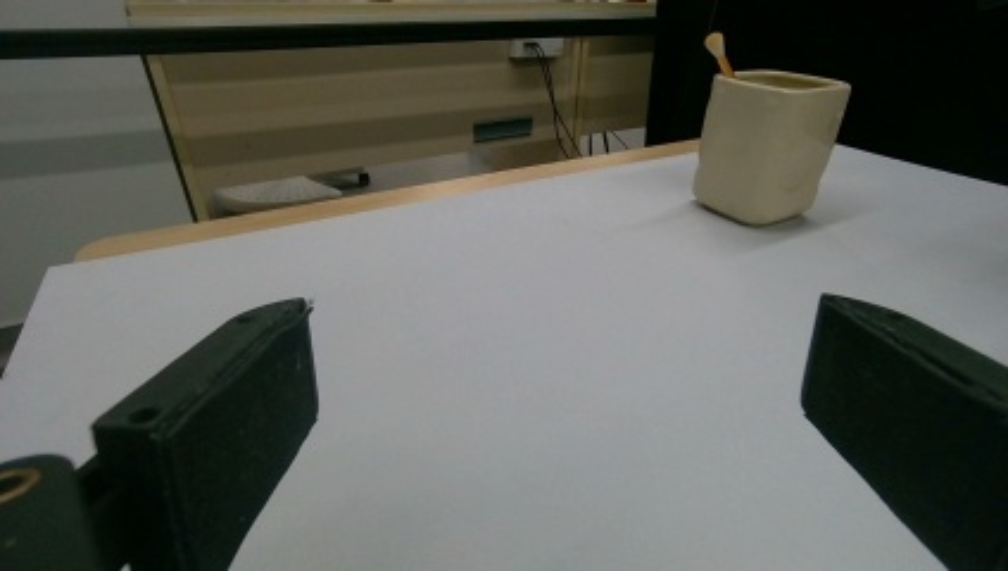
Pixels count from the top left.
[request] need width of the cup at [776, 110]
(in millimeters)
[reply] 102 millimeters.
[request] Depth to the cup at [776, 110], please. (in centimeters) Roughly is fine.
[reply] 37 centimeters.
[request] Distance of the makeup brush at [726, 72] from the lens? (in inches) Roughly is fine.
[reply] 16 inches.
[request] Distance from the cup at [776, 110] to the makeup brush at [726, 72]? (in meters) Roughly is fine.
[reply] 0.06 meters.
